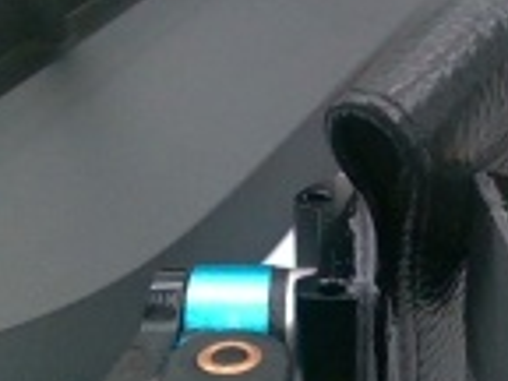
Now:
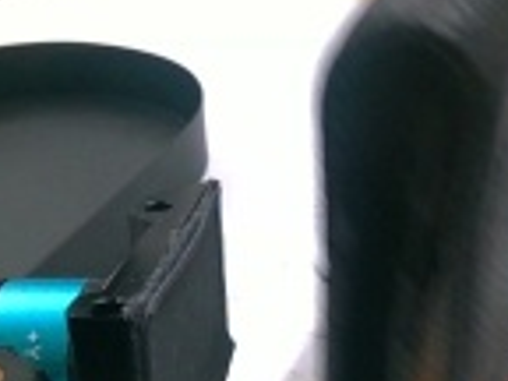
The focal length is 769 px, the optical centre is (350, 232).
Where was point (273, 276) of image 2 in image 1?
out of view
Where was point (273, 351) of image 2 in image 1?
out of view
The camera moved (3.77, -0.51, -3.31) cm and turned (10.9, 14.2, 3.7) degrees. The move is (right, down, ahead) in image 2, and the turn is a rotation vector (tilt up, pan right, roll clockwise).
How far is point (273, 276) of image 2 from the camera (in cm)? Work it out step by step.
Same point in image 1: out of view, so can't triangulate
Depth ≈ 28.3 cm
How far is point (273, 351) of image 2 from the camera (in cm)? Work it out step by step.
Same point in image 1: out of view, so can't triangulate
Depth ≈ 25.1 cm
